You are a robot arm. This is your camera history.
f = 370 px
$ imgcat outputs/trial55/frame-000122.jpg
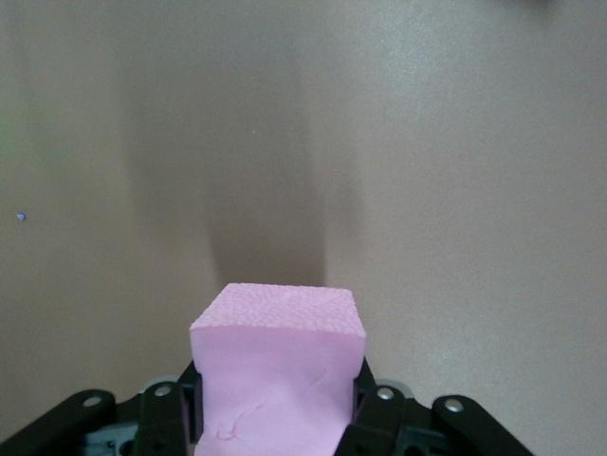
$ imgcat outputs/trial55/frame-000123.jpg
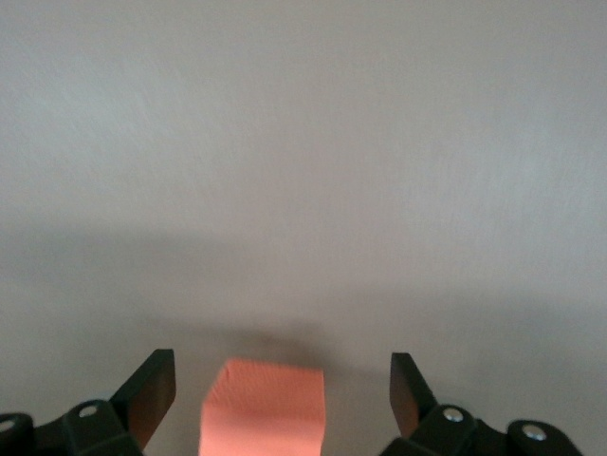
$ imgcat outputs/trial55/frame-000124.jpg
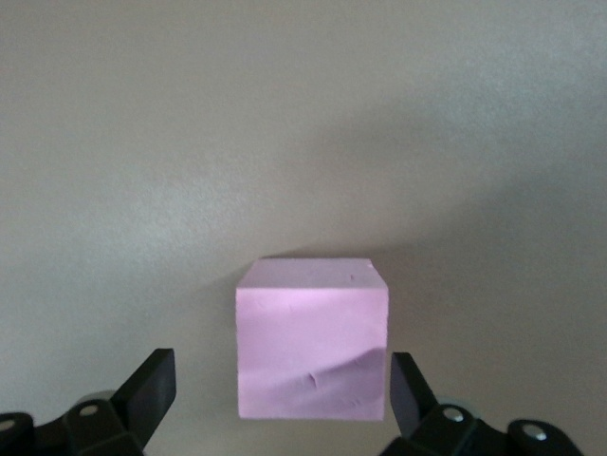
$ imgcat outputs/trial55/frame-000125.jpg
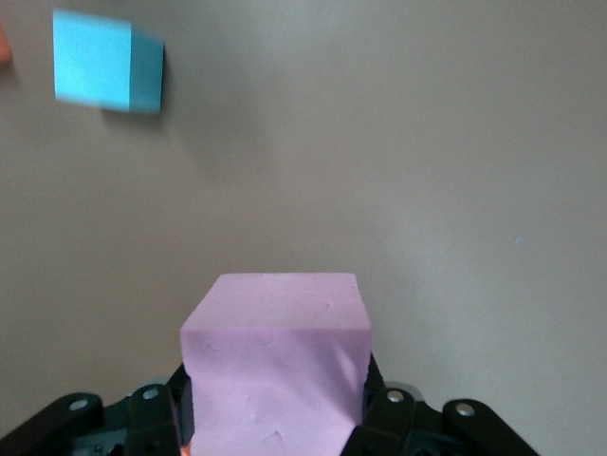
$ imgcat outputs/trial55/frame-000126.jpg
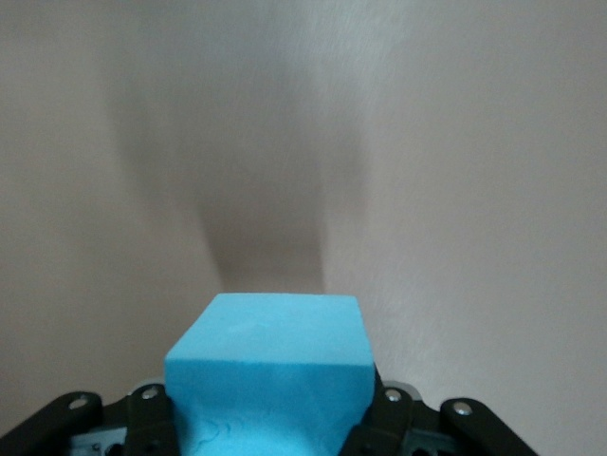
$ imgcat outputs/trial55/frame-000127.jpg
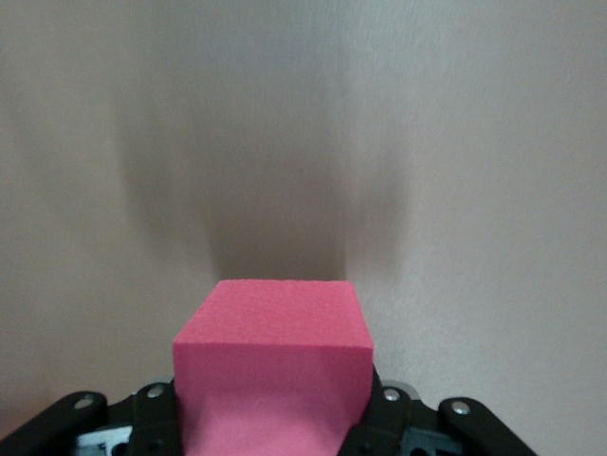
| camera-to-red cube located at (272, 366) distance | 4.2 inches |
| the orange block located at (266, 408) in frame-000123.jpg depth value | 6.7 inches |
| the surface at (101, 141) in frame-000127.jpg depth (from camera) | 7.7 inches |
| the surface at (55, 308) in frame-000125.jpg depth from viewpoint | 16.4 inches |
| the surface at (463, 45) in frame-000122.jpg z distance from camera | 8.5 inches |
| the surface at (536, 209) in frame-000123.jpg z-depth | 8.6 inches |
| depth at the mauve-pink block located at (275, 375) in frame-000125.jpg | 4.9 inches |
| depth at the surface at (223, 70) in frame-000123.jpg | 8.5 inches |
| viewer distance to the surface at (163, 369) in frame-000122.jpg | 9.9 inches |
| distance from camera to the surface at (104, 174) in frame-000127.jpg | 7.8 inches |
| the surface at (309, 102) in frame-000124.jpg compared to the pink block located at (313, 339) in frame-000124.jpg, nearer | The pink block located at (313, 339) in frame-000124.jpg |
